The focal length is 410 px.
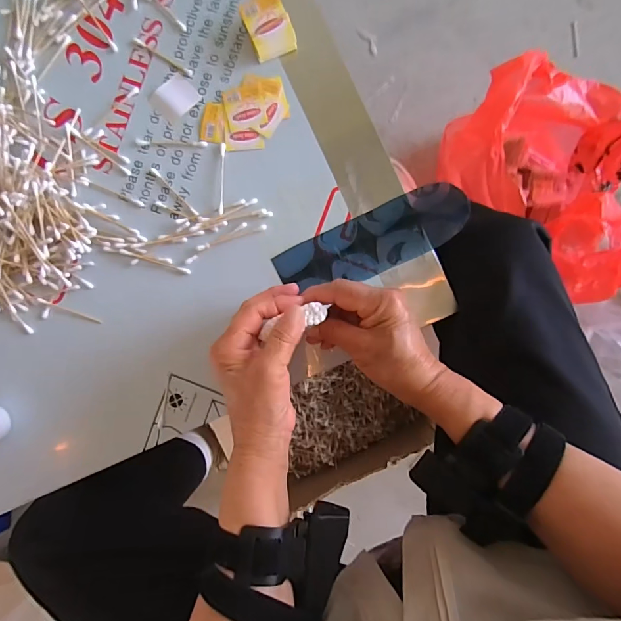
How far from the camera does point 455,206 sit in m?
0.40

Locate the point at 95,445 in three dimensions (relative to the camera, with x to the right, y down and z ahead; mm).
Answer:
(-222, 139, 414)

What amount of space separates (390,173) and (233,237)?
167mm

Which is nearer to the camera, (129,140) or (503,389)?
(503,389)

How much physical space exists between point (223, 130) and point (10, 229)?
23.4 cm

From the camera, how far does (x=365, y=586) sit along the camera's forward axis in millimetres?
320

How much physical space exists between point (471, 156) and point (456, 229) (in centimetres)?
28.8

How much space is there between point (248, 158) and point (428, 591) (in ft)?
1.29

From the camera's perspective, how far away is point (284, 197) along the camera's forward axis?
0.41m

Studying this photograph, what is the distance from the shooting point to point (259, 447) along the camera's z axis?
0.966 feet

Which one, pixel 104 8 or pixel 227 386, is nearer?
pixel 227 386

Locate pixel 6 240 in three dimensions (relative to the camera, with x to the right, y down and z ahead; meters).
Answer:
(-0.306, -0.071, 0.397)

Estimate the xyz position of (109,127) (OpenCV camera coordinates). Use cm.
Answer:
(-21.0, -19.0, 41.4)

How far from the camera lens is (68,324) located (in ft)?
1.35

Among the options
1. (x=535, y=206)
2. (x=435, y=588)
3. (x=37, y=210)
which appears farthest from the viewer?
(x=535, y=206)

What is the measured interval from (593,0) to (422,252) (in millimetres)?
876

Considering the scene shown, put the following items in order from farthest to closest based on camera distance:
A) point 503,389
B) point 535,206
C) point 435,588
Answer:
point 535,206 → point 503,389 → point 435,588

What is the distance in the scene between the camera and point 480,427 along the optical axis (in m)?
0.29

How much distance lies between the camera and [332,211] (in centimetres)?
40.3

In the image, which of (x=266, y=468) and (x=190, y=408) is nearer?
(x=266, y=468)

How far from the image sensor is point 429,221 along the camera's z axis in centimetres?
39.8

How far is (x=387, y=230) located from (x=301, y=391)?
0.48 meters

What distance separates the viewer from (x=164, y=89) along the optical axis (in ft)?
1.35
